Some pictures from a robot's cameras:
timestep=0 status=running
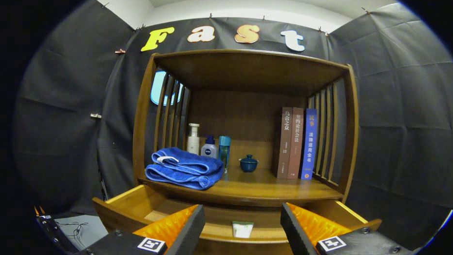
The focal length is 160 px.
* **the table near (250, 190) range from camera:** 35.6 cm
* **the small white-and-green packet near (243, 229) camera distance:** 30.1 cm
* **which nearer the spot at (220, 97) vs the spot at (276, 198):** the spot at (276, 198)
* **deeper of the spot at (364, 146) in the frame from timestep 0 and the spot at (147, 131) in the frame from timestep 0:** the spot at (147, 131) in the frame from timestep 0
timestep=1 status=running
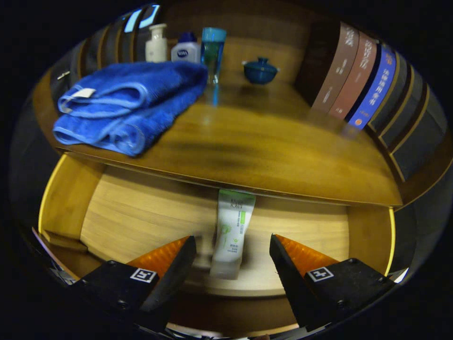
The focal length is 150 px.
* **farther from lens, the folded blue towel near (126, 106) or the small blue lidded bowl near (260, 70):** the small blue lidded bowl
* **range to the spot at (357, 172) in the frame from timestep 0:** 68.6 cm
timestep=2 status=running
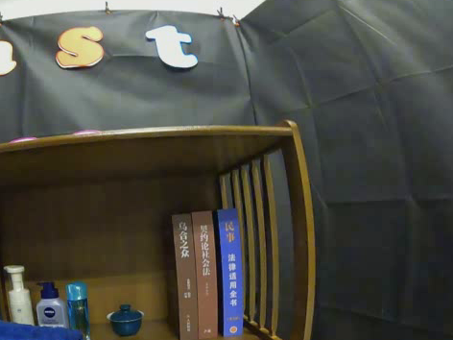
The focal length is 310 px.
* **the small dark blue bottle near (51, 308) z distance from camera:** 47.9 cm
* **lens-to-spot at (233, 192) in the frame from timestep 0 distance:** 33.9 cm
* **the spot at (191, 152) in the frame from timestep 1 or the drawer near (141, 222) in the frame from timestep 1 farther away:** the drawer near (141, 222) in the frame from timestep 1
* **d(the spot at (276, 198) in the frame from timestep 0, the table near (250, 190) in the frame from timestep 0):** 7.0 cm
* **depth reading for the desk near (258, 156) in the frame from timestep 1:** 13.7 cm
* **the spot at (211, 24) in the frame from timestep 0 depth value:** 124.2 cm
